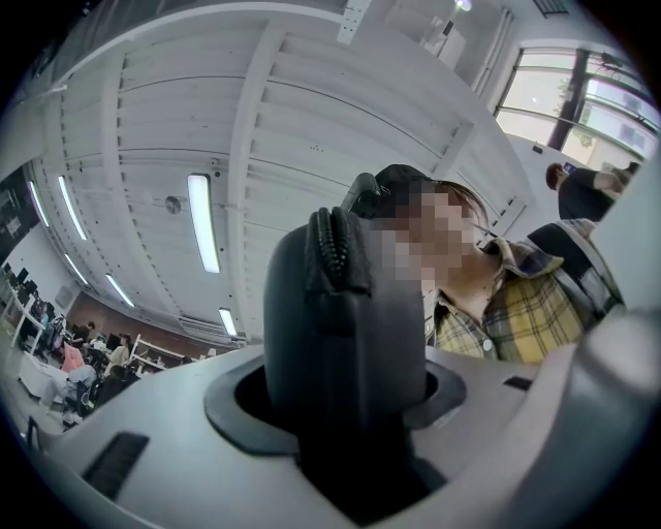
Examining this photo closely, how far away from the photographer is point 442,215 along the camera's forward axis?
0.698 ft

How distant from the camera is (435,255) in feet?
0.746

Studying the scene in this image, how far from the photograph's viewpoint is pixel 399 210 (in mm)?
223

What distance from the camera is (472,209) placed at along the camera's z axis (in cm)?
21.7

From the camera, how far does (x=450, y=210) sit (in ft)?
0.701

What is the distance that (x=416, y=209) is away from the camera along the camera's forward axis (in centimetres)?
21.7

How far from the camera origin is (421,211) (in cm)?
21.6

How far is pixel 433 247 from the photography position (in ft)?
0.734

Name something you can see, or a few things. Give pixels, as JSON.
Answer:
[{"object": "case", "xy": [345, 331]}]
